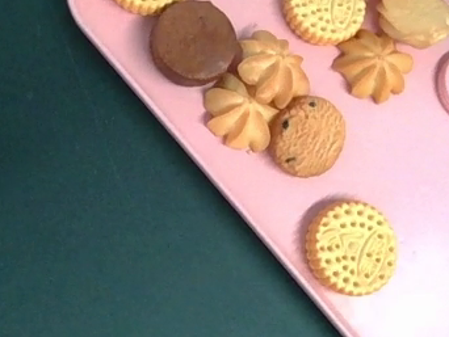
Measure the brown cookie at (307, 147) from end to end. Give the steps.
Physical size: about 4.1 cm
Opposite edges: (307, 96), (307, 176)
Apparent size = 176 - 96 = 80 px
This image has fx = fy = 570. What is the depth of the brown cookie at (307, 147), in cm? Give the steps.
Depth = focal length * physical size / apparent size = 570 * 4.1 / 80 = 29.2 cm
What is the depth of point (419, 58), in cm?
32.9
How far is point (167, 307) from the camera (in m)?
0.277
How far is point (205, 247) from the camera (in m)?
0.287
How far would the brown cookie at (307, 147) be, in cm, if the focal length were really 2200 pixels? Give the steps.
Depth = focal length * physical size / apparent size = 2200 * 4.1 / 80 = 112.8 cm
